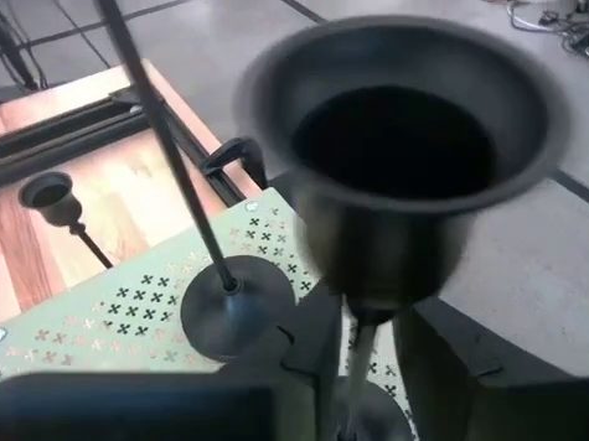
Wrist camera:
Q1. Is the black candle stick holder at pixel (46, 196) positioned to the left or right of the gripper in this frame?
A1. Left

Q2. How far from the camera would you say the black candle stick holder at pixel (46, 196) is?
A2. Around 264 millimeters

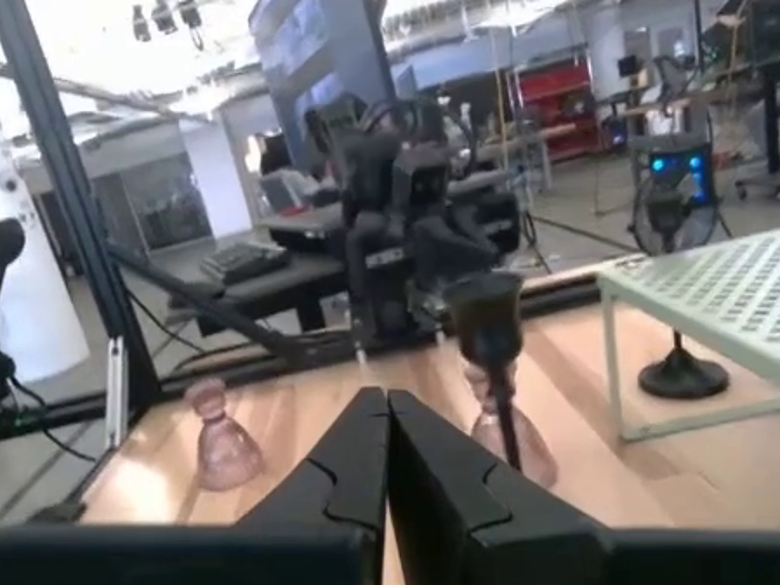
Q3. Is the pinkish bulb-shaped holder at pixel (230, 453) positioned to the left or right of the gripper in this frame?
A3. Left

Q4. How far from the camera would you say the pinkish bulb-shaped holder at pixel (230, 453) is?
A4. Around 530 millimeters

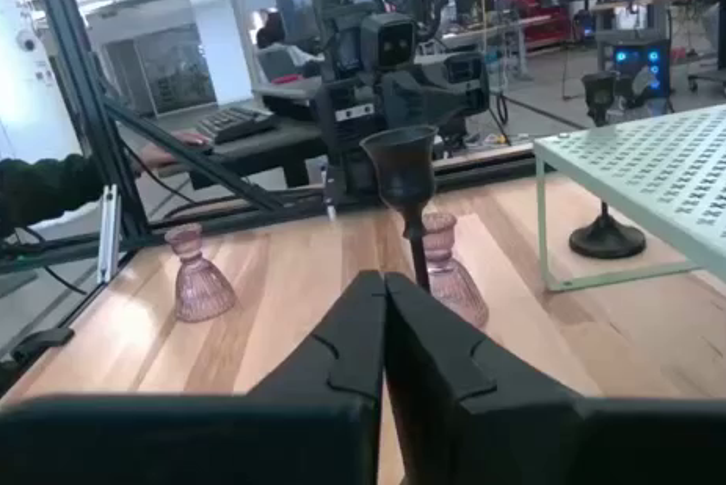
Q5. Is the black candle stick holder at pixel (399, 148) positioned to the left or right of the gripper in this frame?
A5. Right

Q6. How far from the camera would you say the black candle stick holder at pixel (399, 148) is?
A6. Around 204 millimeters

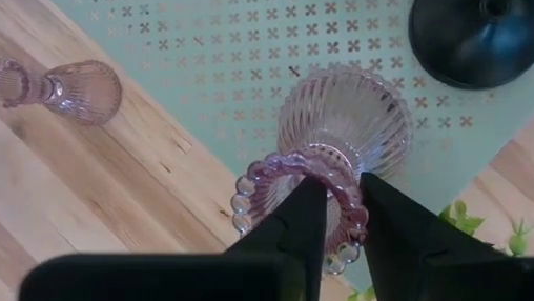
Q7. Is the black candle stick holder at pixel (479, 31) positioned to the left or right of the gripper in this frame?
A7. Right

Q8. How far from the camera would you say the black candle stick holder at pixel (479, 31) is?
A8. Around 154 millimeters

